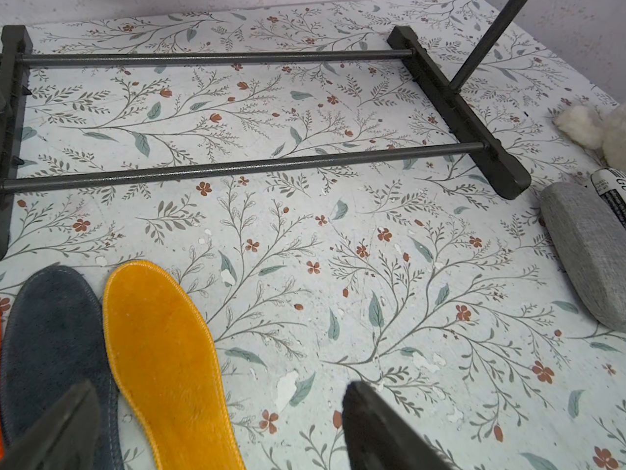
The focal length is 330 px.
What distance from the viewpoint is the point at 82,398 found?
7.9 centimetres

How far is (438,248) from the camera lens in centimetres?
38.5

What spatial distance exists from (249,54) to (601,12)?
0.650 meters

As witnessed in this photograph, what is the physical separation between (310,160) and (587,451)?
12.61 inches

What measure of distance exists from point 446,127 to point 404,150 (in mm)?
100

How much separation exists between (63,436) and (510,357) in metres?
0.362

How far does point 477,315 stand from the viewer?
0.361 meters

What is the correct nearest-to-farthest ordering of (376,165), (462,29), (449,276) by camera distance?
(449,276), (376,165), (462,29)

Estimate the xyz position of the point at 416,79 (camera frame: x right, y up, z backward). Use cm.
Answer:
(14.3, 21.5, -52.4)

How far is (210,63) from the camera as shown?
0.422 metres

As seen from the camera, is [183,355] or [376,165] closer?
[183,355]

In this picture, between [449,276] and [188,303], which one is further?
[449,276]

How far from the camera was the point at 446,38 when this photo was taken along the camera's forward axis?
24.01 inches

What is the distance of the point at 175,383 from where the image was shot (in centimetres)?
23.6

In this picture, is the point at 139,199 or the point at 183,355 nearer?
the point at 183,355

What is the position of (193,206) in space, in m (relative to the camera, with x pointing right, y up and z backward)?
(-0.121, 0.027, -0.314)

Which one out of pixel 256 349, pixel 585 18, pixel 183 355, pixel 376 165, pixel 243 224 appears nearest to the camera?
pixel 183 355

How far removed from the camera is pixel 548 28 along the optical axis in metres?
0.750

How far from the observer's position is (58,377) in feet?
0.682

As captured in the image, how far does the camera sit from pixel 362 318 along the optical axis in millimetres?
319

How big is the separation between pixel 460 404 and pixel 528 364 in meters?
0.081

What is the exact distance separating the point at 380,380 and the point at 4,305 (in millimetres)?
312

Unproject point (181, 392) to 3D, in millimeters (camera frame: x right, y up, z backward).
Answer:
(-98, -109, -235)
